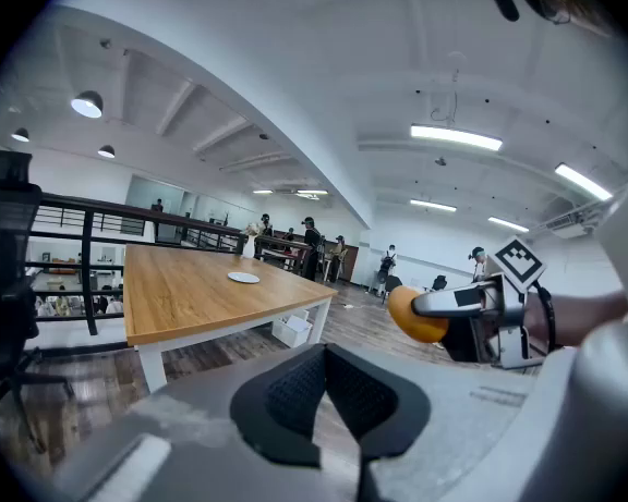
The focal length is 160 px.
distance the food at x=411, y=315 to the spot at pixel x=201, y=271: 0.83 m.
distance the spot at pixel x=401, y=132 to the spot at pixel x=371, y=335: 3.61 m.
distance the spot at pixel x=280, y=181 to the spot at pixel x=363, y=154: 3.31 m.
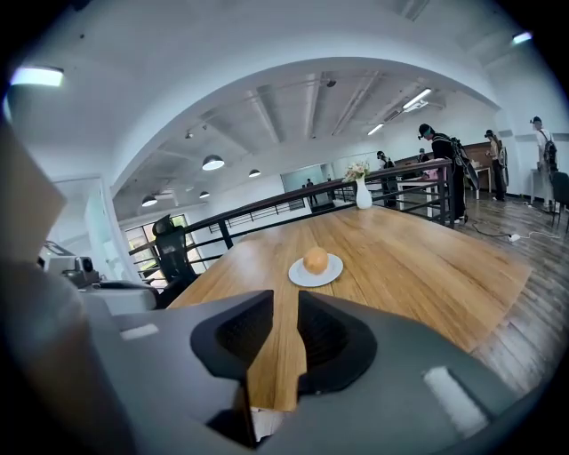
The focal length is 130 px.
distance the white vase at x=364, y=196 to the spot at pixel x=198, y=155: 5.60 m.
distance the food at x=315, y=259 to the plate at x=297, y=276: 0.07 m.
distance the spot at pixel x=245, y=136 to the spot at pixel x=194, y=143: 1.88 m.
